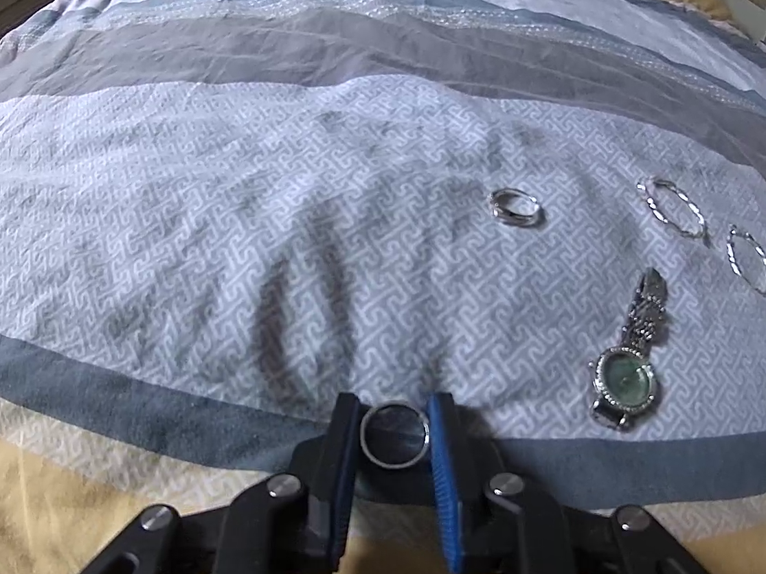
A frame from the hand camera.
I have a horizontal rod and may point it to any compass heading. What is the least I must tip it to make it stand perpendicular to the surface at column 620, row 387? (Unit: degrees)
Roughly 89 deg.

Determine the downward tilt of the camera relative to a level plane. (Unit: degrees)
Roughly 54 deg.

